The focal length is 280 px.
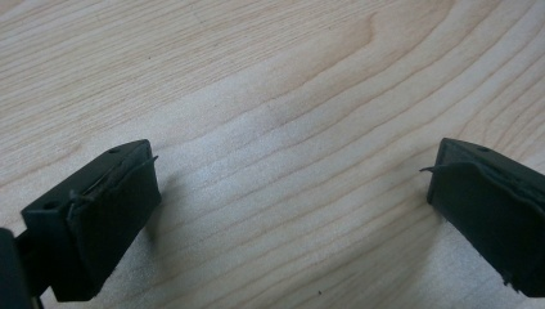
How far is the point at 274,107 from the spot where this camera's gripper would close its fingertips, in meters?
0.023

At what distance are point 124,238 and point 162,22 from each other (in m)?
0.099

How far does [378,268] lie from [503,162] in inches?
1.87

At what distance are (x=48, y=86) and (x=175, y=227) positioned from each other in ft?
0.265

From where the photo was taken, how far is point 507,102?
0.115 m

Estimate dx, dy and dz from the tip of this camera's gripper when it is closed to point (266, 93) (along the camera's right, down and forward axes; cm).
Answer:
(-1.2, -2.7, 0.2)

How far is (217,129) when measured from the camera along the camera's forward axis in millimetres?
108

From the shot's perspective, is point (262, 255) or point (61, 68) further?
point (61, 68)

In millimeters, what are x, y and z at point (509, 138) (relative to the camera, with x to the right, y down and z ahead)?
(94, -6, 109)

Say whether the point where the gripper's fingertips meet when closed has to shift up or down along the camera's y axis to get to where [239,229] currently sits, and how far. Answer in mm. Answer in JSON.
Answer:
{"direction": "down", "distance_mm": 23}

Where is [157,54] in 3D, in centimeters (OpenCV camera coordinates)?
(-5.0, -4.3, 12.0)

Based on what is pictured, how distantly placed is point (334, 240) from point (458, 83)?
87 millimetres

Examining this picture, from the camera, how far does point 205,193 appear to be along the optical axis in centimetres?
9.9

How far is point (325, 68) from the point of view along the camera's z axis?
119mm

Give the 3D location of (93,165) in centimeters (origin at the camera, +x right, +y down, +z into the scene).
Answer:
(-4.5, 0.3, 7.0)

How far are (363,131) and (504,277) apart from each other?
0.200 ft

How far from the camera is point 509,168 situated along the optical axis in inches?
2.59

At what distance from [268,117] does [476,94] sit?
88 mm

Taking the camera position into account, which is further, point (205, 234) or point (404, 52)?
point (404, 52)

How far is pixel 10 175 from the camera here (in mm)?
99

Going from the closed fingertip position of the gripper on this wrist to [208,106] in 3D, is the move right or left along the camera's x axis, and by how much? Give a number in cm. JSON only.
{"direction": "left", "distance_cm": 3.5}

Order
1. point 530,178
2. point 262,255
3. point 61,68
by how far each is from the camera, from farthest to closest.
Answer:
point 61,68, point 262,255, point 530,178

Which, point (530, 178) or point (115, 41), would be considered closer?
point (530, 178)

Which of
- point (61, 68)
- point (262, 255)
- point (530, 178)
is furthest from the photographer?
point (61, 68)

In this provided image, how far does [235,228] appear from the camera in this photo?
0.095 m

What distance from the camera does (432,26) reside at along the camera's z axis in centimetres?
13.0

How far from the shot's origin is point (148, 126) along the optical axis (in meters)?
0.107
